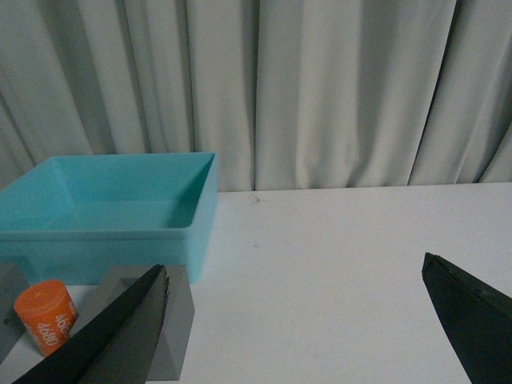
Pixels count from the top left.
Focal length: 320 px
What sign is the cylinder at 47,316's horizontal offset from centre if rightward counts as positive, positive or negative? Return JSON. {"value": "negative"}
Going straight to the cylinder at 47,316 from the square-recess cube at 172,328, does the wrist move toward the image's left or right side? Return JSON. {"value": "left"}
